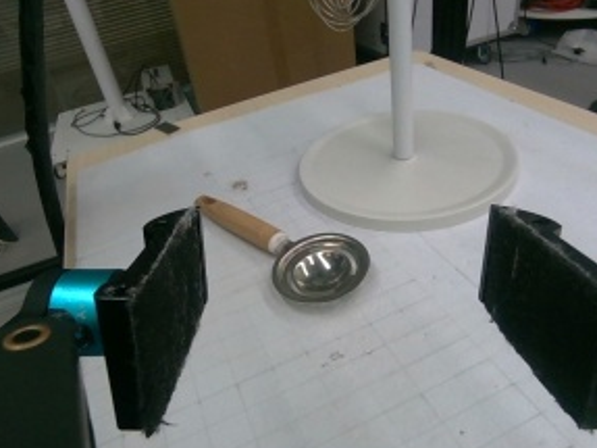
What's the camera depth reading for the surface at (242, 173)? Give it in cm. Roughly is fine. 49
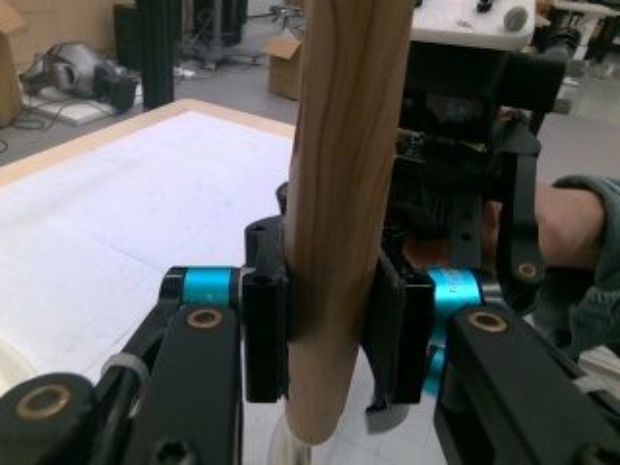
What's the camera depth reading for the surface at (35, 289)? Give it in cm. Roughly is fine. 29
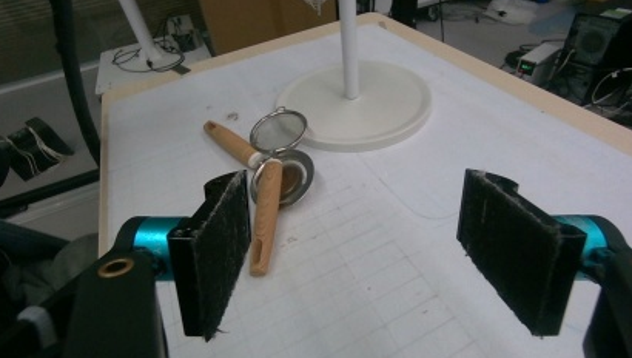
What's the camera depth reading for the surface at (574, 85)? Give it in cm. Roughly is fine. 142
